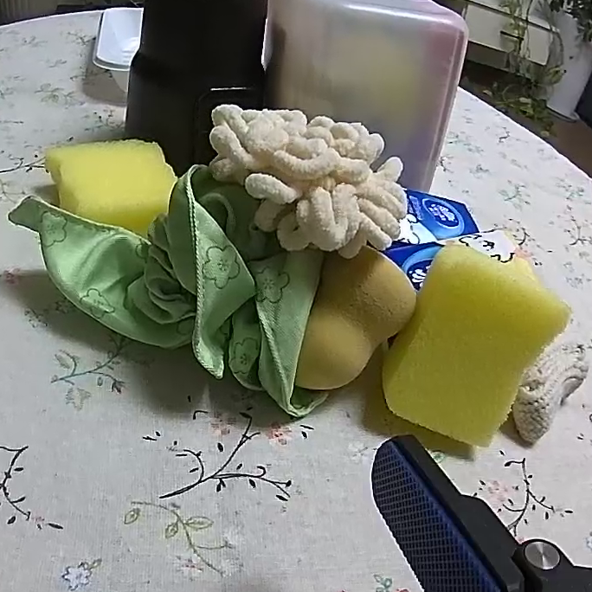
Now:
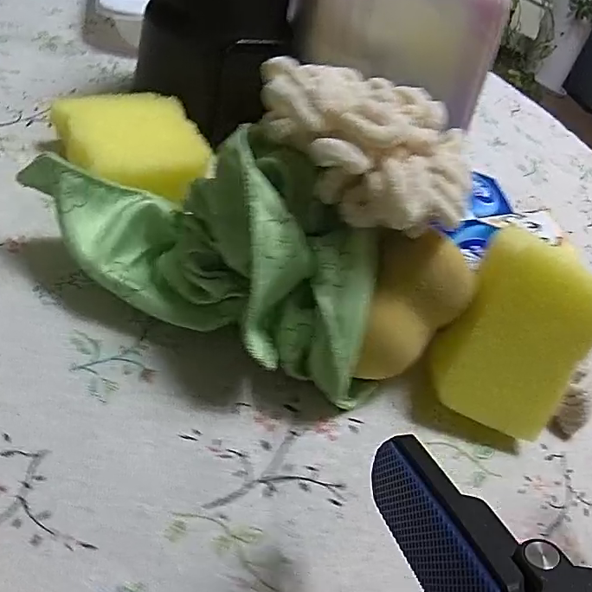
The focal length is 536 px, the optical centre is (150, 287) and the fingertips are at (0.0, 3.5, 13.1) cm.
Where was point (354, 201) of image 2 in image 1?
[288, 227]
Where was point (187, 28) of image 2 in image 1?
[168, 79]
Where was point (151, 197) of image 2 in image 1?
[123, 232]
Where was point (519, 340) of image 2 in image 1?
[461, 350]
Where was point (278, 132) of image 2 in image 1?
[222, 171]
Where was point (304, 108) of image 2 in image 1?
[239, 149]
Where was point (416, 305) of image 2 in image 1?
[355, 319]
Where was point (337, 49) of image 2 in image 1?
[302, 91]
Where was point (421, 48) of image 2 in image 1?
[381, 85]
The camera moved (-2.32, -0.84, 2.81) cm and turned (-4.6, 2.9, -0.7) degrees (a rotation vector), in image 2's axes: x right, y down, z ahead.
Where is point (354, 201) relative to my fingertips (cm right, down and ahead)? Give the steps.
Match in image 1: (288, 227)
Lens distortion: too large to triangulate
Estimated depth ~ 14.5 cm
Right of the camera ~ 5.9 cm
Down from the camera ~ -2.5 cm
Offset = (right, down, depth) - fingertips = (5.9, -2.5, 14.5) - (0.0, 3.5, 13.1) = (5.9, -6.0, 1.4) cm
Between the fingers? no
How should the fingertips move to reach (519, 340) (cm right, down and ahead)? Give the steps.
Match in image 1: (461, 350)
Lens distortion: too large to triangulate
Estimated depth ~ 15.3 cm
Right of the camera ~ 12.8 cm
Down from the camera ~ 1.8 cm
Offset = (right, down, depth) - fingertips = (12.8, 1.8, 15.3) - (0.0, 3.5, 13.1) = (12.8, -1.7, 2.2) cm
Between the fingers? no
